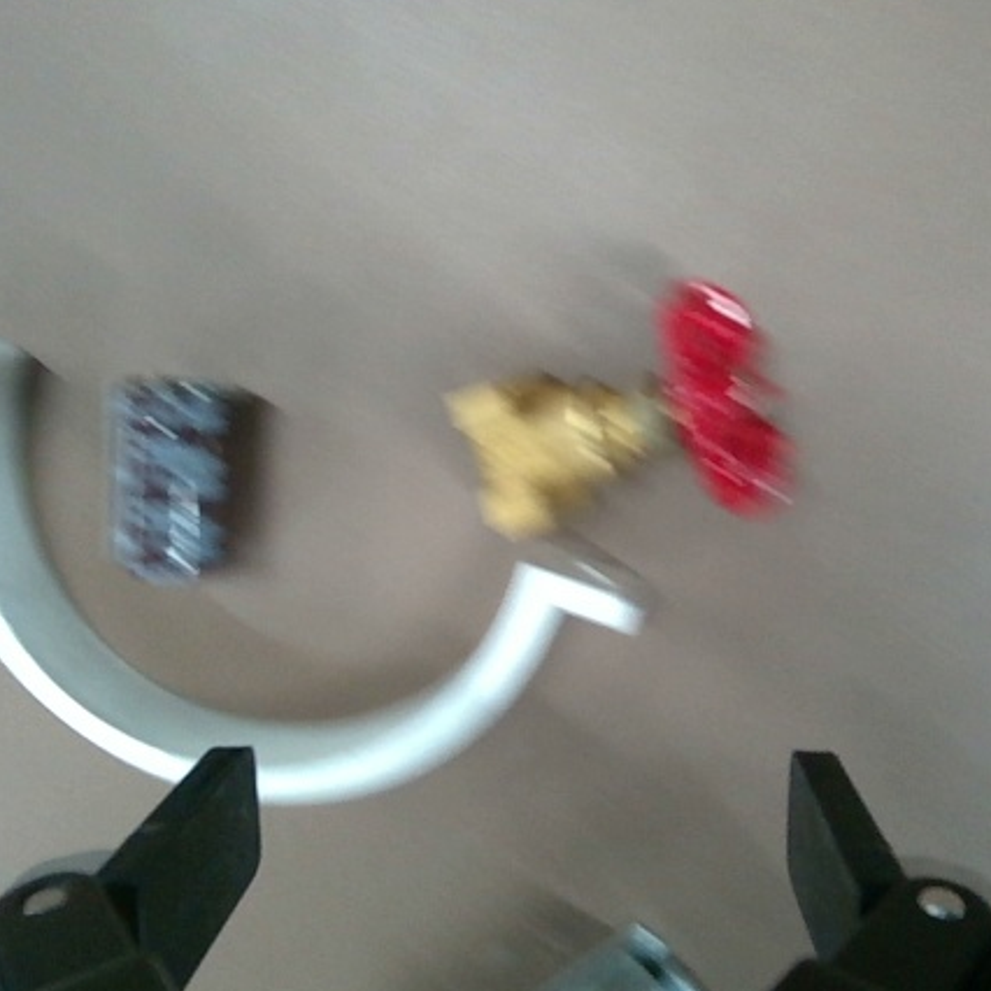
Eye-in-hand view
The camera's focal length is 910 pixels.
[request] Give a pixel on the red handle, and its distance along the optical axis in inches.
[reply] (719, 396), 7.4 in
